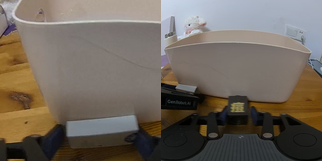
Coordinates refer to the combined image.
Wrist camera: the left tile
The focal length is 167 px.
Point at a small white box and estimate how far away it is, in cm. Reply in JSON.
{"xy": [101, 131], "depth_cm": 13.1}
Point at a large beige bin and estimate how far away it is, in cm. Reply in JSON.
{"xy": [143, 67], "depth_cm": 10.1}
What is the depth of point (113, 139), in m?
0.139
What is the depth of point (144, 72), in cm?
10.5
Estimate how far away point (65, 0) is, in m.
0.237
